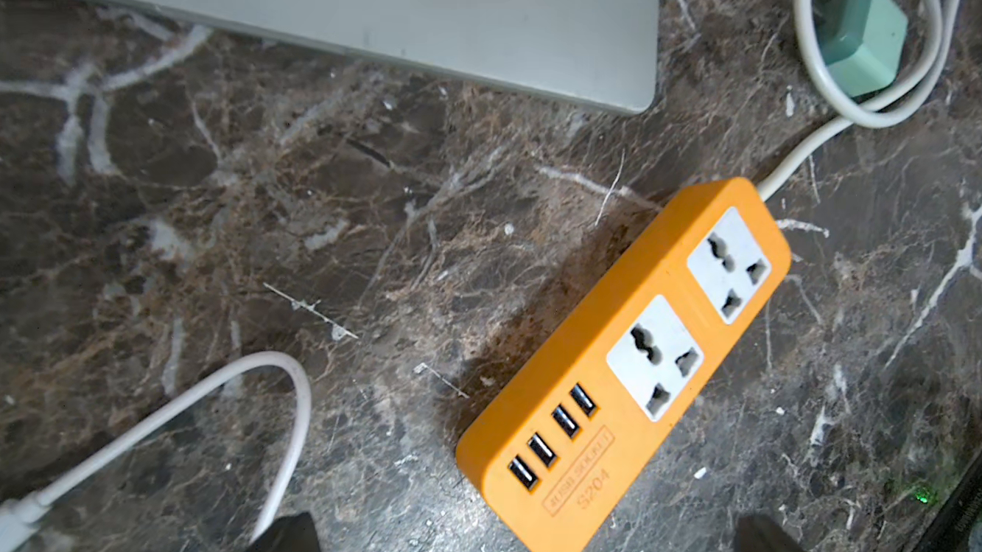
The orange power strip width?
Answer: About 5.6 cm.
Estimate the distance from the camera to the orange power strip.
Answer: About 17.5 cm.
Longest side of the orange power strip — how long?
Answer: About 15.7 cm.
